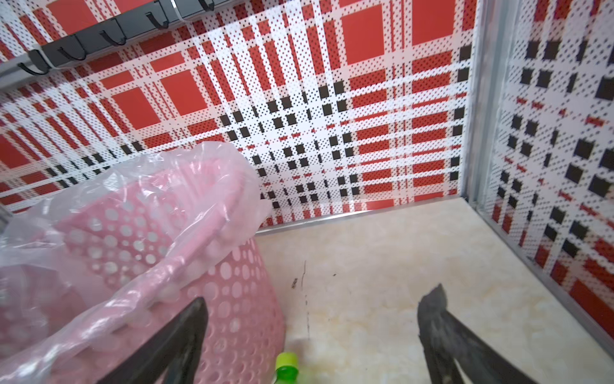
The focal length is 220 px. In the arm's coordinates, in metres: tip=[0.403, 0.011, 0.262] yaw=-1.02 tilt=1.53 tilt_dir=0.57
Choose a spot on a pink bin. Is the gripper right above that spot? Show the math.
Pink bin: at (239, 276)
Going straight down, the gripper lands: below the image
Offset right in the image: about -0.090 m
Offset up in the image: about 0.090 m
Image right, in the arm's axes = (cos(yaw), sin(yaw)) = (cos(-1.02), sin(-1.02)) = (0.523, -0.852)
Image up, in the arm's axes = (-sin(yaw), cos(yaw)) = (0.852, 0.523)
Move = offset right * image right + offset up * image up = -0.090 * (0.523, -0.852) + 0.090 * (0.852, 0.523) = (0.030, 0.124) m
Goal = tip + move = (0.403, 0.011) + (0.030, 0.124) = (0.433, 0.135) m
Length of the move = sqrt(0.030^2 + 0.124^2) = 0.128 m
Lined up (within 0.02 m)? 0.128 >= 0.02, so no
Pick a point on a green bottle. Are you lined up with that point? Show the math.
Green bottle: at (286, 365)
Going straight down, the gripper lands: below the image
Offset right in the image: about -0.081 m
Offset up in the image: about 0.073 m
Image right, in the arm's axes = (cos(yaw), sin(yaw)) = (cos(-1.02), sin(-1.02)) = (0.523, -0.852)
Image up, in the arm's axes = (-sin(yaw), cos(yaw)) = (0.852, 0.523)
Move = offset right * image right + offset up * image up = -0.081 * (0.523, -0.852) + 0.073 * (0.852, 0.523) = (0.020, 0.107) m
Goal = tip + move = (0.403, 0.011) + (0.020, 0.107) = (0.423, 0.118) m
Length of the move = sqrt(0.020^2 + 0.107^2) = 0.109 m
Lined up (within 0.02 m)? 0.109 >= 0.02, so no
